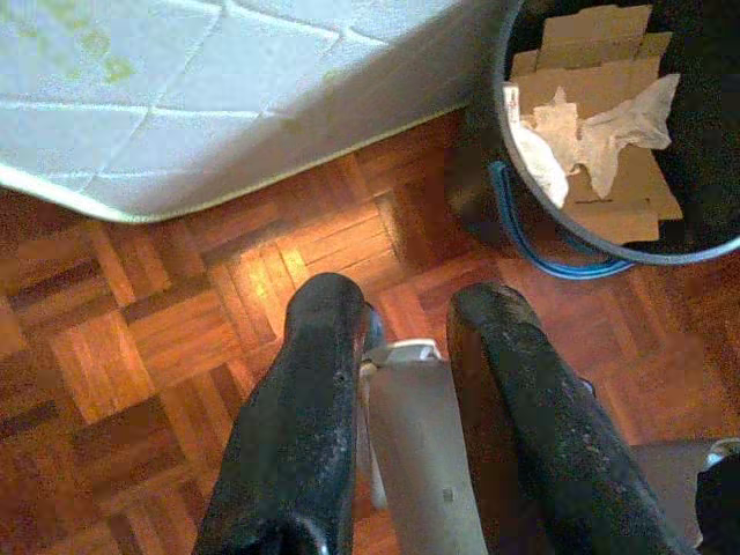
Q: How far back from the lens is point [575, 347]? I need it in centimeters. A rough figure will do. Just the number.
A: 66
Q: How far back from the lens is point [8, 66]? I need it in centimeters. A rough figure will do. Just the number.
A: 24
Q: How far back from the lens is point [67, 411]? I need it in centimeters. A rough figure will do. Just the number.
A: 61
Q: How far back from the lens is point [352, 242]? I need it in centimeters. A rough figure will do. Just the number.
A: 64
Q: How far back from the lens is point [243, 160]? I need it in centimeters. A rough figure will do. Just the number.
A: 50
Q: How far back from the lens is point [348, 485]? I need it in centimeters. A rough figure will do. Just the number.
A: 6
